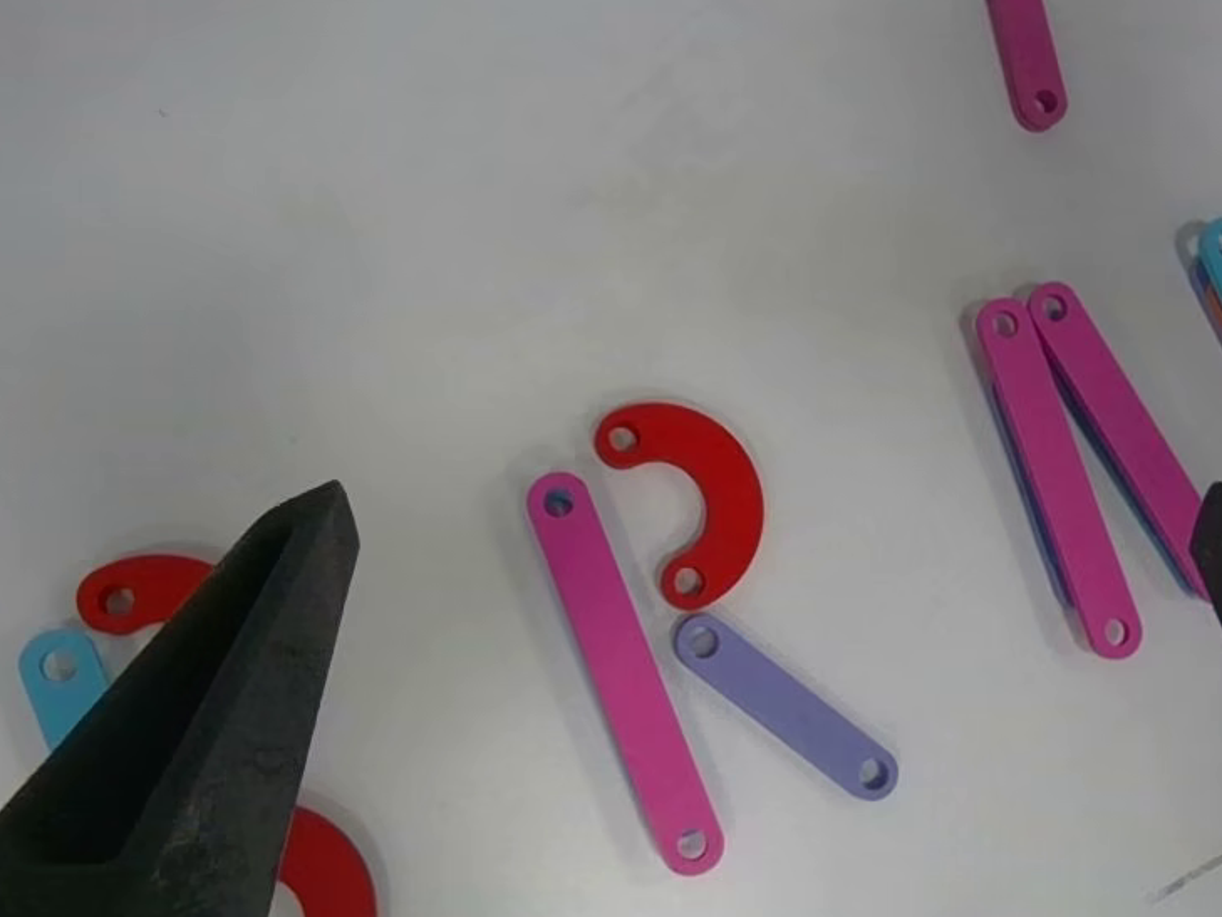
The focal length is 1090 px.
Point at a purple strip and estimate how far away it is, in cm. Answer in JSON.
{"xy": [787, 711], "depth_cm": 35.1}
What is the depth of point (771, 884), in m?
0.350
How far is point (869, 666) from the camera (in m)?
0.363
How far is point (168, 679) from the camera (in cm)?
9.2
